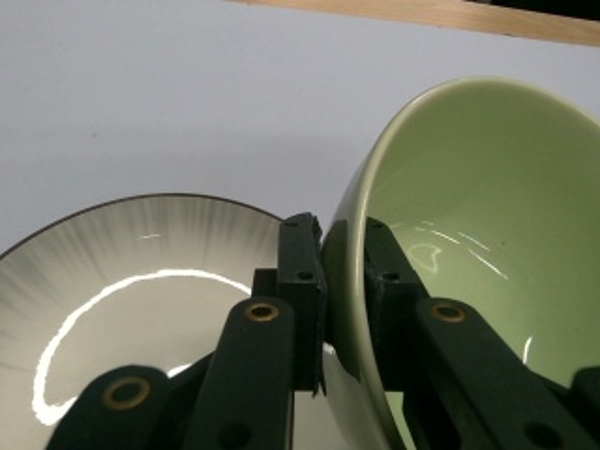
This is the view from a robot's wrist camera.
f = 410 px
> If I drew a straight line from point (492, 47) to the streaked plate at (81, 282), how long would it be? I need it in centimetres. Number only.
44.0
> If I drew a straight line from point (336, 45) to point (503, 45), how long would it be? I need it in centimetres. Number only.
21.0
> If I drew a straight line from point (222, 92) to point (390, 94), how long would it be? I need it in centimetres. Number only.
13.9
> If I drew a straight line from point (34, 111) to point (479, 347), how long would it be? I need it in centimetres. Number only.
25.2
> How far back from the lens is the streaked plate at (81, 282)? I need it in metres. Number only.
0.174
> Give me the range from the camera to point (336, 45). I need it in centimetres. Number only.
34.3
